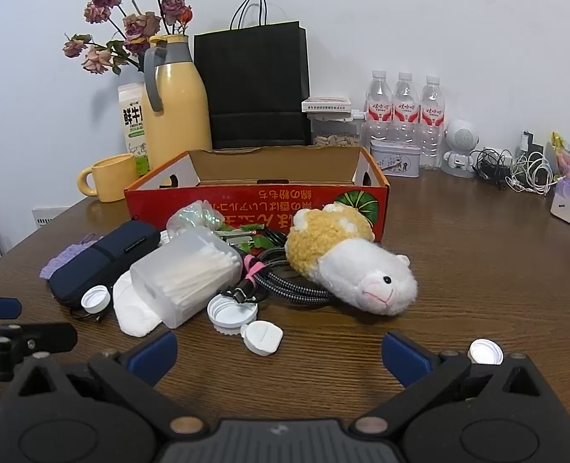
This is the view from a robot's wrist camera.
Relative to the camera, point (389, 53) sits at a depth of 0.629 m.
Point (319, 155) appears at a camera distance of 0.547 m.
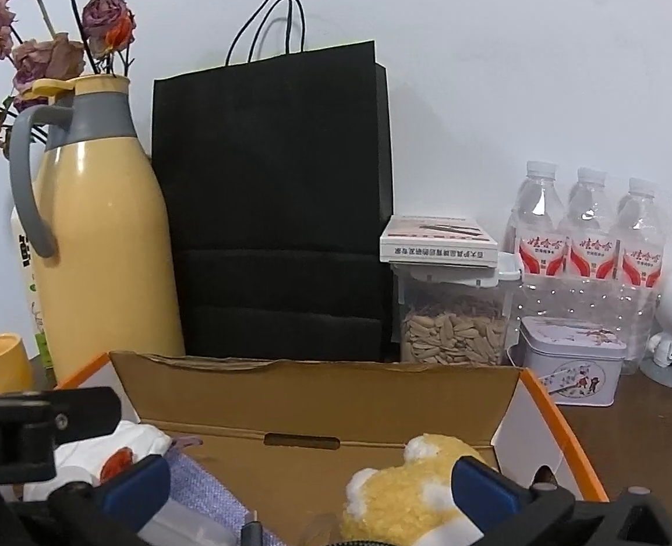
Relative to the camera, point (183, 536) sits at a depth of 0.151 m.
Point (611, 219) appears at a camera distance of 0.418 m.
